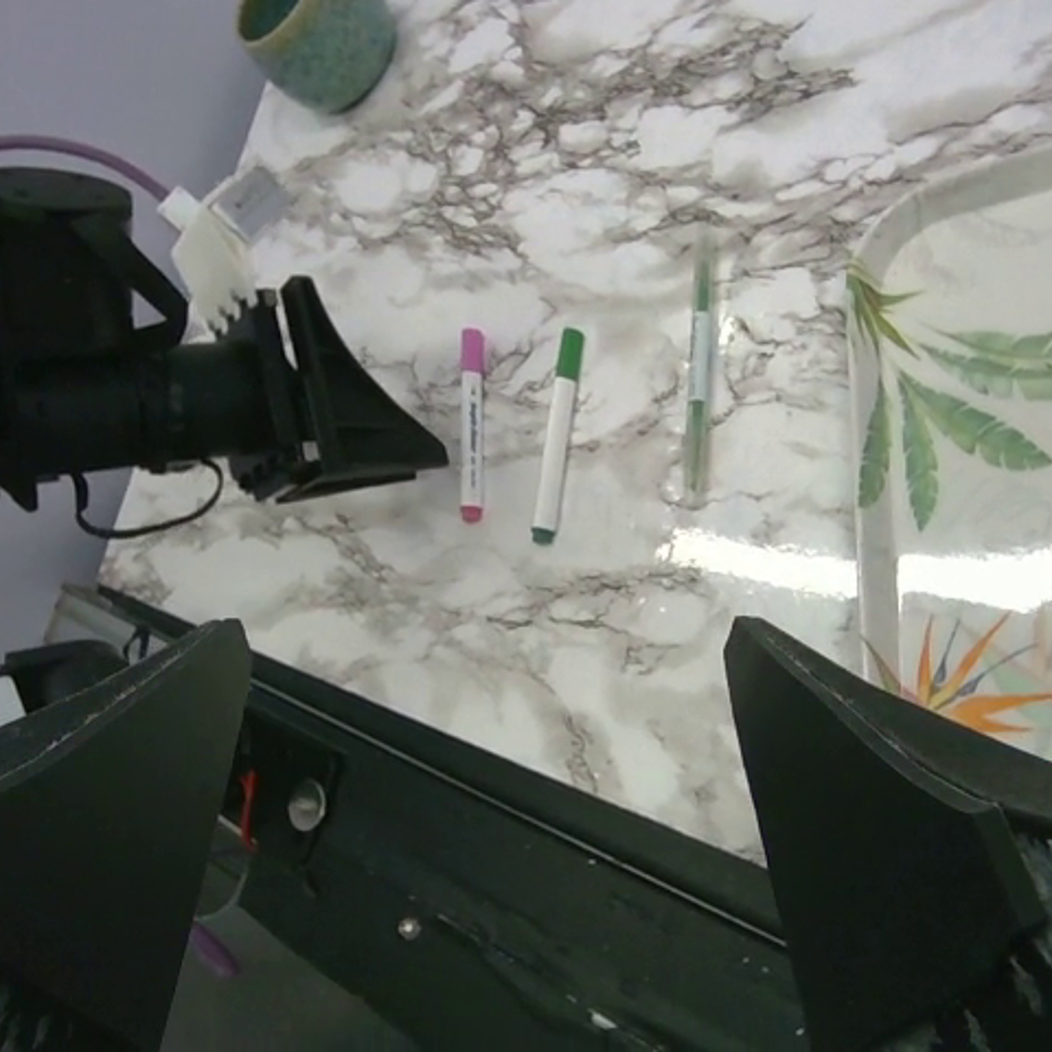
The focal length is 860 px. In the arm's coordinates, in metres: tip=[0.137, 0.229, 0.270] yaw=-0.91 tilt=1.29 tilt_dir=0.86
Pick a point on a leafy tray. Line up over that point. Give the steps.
Leafy tray: at (1039, 419)
Spot straight below the gripper: (875, 757)
Error right in the picture ≈ 0.084 m
Error up in the picture ≈ 0.124 m
Picture right, in the arm's axes = (cos(yaw), sin(yaw)) = (cos(-0.91), sin(-0.91)) = (0.614, -0.790)
Picture up, in the arm's axes = (-sin(yaw), cos(yaw)) = (0.790, 0.614)
Move = error right × picture right + error up × picture up = 0.084 × (0.614, -0.790) + 0.124 × (0.790, 0.614) = (0.150, 0.010) m
New position = tip + move = (0.137, 0.229) + (0.150, 0.010) = (0.287, 0.239) m
Length of the move = √(0.150² + 0.010²) = 0.150 m
Lined up before the move (within 0.02 m)? 0.150 ≥ 0.02, so no
